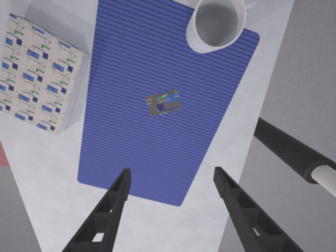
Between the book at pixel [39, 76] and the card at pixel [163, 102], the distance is 0.285 m.
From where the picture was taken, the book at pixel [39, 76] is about 0.347 m away.
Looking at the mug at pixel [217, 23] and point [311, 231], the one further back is point [311, 231].
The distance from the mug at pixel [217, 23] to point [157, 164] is 0.386 m.
